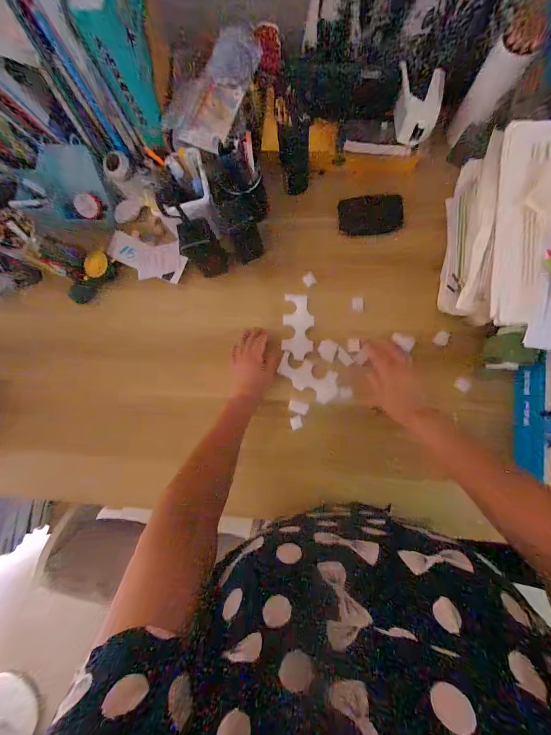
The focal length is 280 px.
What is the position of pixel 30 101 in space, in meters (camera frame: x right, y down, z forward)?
(-0.437, -0.474, 0.492)

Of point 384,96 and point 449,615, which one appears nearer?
point 449,615

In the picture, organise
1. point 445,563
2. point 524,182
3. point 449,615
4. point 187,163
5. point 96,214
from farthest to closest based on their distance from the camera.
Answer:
1. point 96,214
2. point 187,163
3. point 524,182
4. point 445,563
5. point 449,615

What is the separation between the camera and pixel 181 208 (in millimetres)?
451

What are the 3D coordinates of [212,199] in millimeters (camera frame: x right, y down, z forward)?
(-110, -293, 481)

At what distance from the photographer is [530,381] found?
0.48 m

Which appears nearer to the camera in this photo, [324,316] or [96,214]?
[324,316]

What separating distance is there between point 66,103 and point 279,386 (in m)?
0.64

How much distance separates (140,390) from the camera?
1.494 feet

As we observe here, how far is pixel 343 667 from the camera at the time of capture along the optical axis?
0.19 metres

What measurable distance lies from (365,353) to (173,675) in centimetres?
49.3

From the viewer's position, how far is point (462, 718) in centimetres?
15.6

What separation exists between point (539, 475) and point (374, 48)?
0.80 metres

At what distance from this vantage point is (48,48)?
1.325 feet

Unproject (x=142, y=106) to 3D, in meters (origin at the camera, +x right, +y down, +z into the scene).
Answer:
(-0.234, -0.459, 0.486)

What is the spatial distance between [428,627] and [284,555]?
11.7cm

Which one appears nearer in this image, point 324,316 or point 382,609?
point 382,609

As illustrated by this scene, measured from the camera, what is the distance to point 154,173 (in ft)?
1.50

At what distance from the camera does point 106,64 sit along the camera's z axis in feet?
1.42

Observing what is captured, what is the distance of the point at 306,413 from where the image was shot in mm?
548

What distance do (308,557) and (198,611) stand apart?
0.10 metres

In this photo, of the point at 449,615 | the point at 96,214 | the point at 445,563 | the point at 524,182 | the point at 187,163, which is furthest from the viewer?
the point at 96,214

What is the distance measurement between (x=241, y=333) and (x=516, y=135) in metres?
0.52
